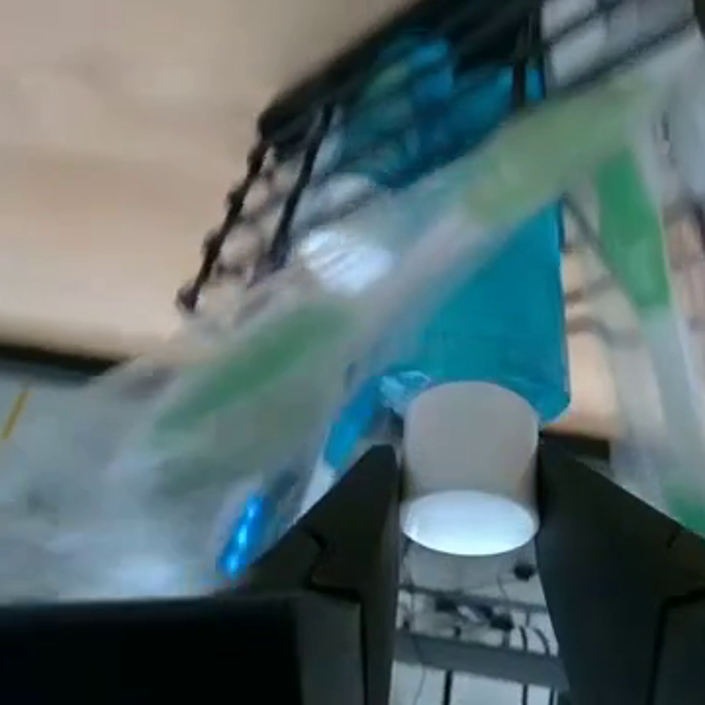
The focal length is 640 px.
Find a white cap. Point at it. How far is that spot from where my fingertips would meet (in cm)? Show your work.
Where the fingertips would meet: pixel (467, 469), depth ≈ 11.0 cm
White cap: pixel (470, 423), depth ≈ 9.5 cm
Forward = object depth - fingertip depth = 9.5 - 11.0 = -1.5 cm
Right of the fingertips ≈ -0.1 cm
Down from the fingertips ≈ -0.9 cm
Straight-line distance = √(forward² + right² + down²) = √((-1.5)² + (-0.1)² + (-0.9)²) = 1.8 cm
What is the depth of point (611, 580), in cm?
7.0
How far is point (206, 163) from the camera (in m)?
0.269
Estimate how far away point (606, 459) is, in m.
0.380
